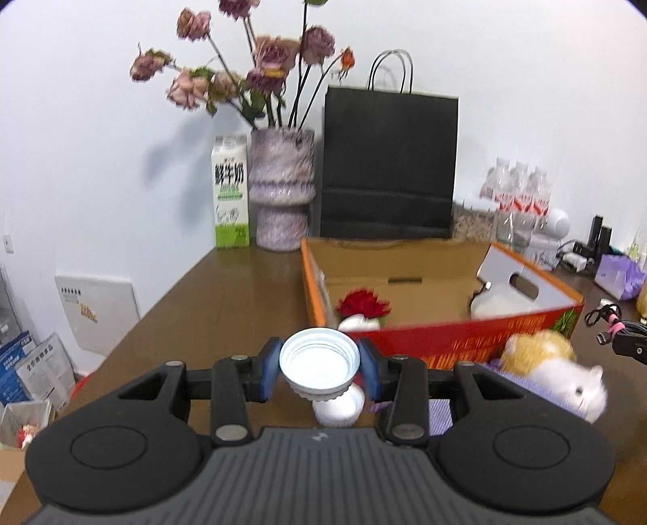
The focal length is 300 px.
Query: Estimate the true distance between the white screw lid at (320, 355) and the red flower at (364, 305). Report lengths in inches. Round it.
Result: 9 inches
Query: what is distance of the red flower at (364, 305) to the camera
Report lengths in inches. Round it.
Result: 13 inches
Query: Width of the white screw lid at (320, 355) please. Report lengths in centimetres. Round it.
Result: 3 centimetres
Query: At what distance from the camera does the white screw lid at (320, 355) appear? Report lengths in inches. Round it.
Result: 5 inches
